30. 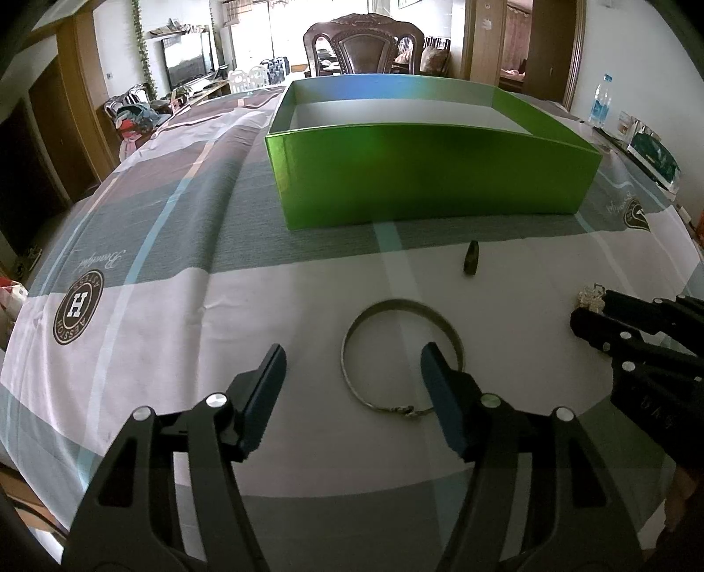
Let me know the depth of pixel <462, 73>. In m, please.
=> about 1.617 metres
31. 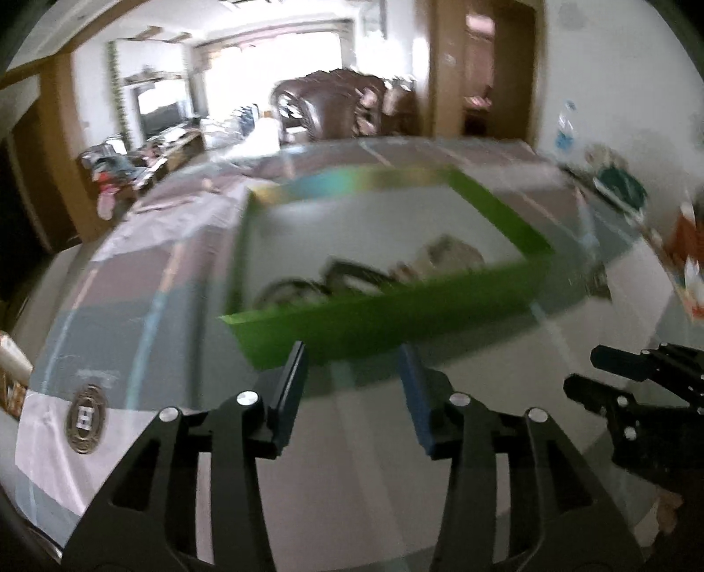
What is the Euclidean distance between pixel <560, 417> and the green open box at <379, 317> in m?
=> about 0.181 metres
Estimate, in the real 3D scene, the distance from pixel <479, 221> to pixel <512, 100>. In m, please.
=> about 3.147 metres
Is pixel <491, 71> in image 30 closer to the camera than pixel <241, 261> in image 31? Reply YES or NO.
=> NO
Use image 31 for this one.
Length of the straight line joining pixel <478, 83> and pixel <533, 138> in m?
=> about 4.881 metres
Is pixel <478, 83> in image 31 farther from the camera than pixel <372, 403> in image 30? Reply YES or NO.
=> YES
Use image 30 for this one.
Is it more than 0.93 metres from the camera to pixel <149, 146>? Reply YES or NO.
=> NO
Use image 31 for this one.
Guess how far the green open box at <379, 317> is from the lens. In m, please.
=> about 0.183 metres
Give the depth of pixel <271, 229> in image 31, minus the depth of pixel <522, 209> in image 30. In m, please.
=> 0.135 metres
